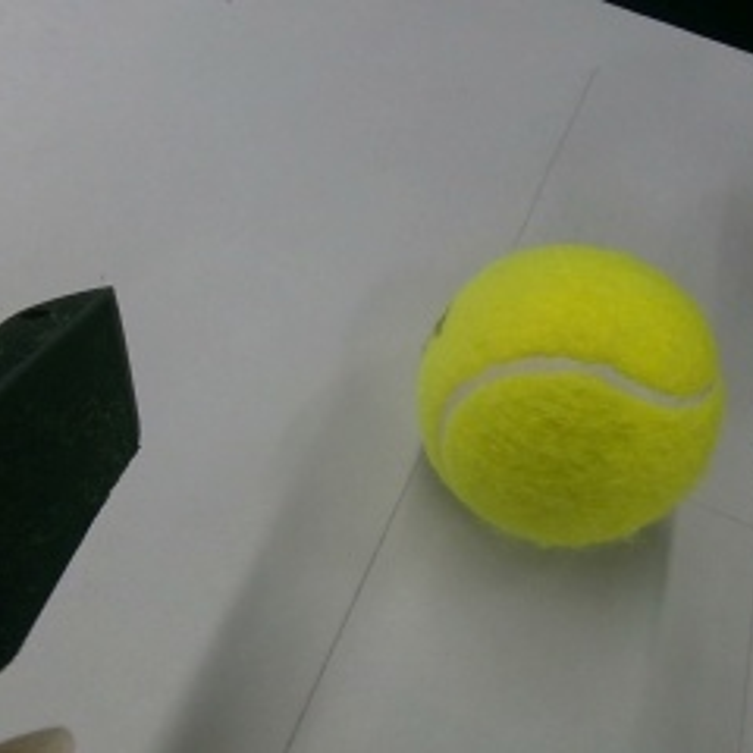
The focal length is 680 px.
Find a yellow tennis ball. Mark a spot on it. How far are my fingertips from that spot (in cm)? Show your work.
Where the fingertips would meet: pixel (437, 347), depth ≈ 10.8 cm
Yellow tennis ball: pixel (572, 400), depth ≈ 12.4 cm
Forward = object depth - fingertip depth = 12.4 - 10.8 = 1.6 cm
Right of the fingertips ≈ 2.5 cm
Down from the fingertips ≈ 0.9 cm
Distance = sqrt(forward^2 + right^2 + down^2) = sqrt(1.6^2 + 2.5^2 + 0.9^2) = 3.1 cm
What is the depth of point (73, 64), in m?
0.242
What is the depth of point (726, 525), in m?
0.182
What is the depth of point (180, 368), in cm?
18.1
